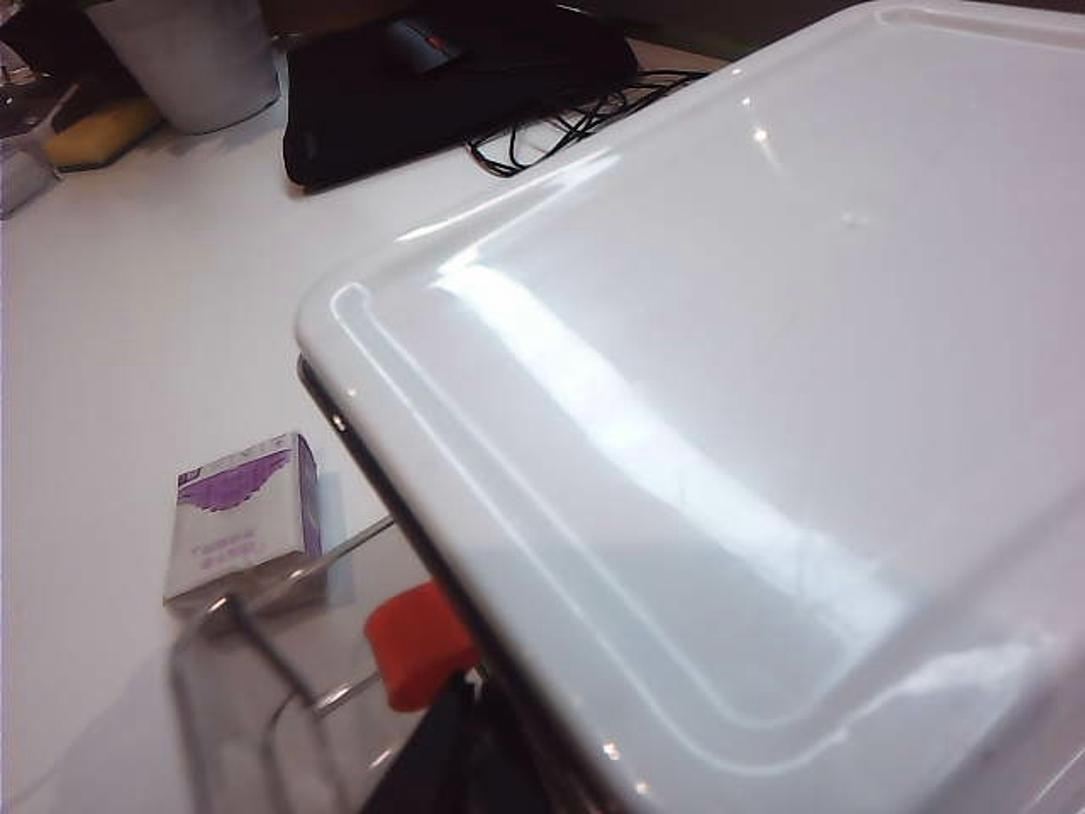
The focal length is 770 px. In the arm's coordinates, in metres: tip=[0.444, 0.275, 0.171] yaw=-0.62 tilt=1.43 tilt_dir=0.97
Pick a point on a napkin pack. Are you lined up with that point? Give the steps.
Napkin pack: pixel (246, 518)
Going straight down, the gripper lands at: (480, 704)
Offset right in the picture ≈ -0.131 m
Offset up in the picture ≈ 0.146 m
Picture right, in the arm's axes = (cos(yaw), sin(yaw)) = (cos(-0.62), sin(-0.62)) = (0.814, -0.581)
Picture up, in the arm's axes = (-sin(yaw), cos(yaw)) = (0.581, 0.814)
Move = offset right × picture right + offset up × picture up = -0.131 × (0.814, -0.581) + 0.146 × (0.581, 0.814) = (-0.022, 0.195) m
Goal = tip + move = (0.444, 0.275) + (-0.022, 0.195) = (0.422, 0.470) m
Length of the move = √((-0.022)² + 0.195²) = 0.196 m
Lined up (within 0.02 m)? 0.196 ≥ 0.02, so no
